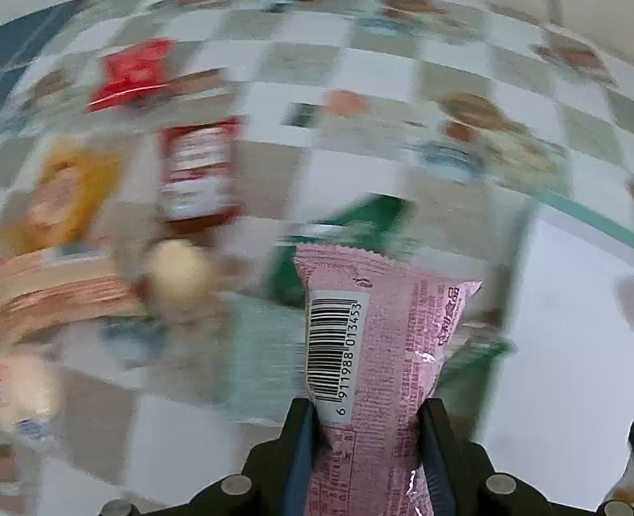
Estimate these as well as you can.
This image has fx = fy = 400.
Question: Compared with the pink snack packet at column 378, row 374, is the yellow packet at column 61, row 199 closer to the camera? Write 1 for yes and 0 for no.
Answer: 0

Question: Find the real distance, not the image one, between the yellow packet at column 61, row 199 and pixel column 402, row 286. In metres, please. Answer in a sentence.
Answer: It comes to 0.228 m.

Question: Please tell me the depth of the green packet at column 357, row 224 as seen from the camera. In metres, please. Tell me briefly.
Answer: Looks like 0.203 m.

Question: Distance between the orange bread bag at column 52, row 287 and the tray at column 592, row 316 please
In metres, please. Tell me briefly.
Answer: About 0.329 m apart.

Question: What distance is pixel column 495, row 199 from the camera at in metres? Answer in a sentence.
Answer: The depth is 0.254 m.

Question: From where this photo was taken, how far away is the dark red packet at column 198, row 172 in metres? Tell me briefly.
Answer: Maybe 0.240 m.

Question: Identify the one closer to the camera: the tray at column 592, row 316 or the orange bread bag at column 52, row 287. Answer in a sentence.
Answer: I'd say the orange bread bag.

Question: Which has more distance from the camera: pixel column 317, row 137 or pixel column 375, row 431? Tell me briefly.
Answer: Farther: pixel column 317, row 137

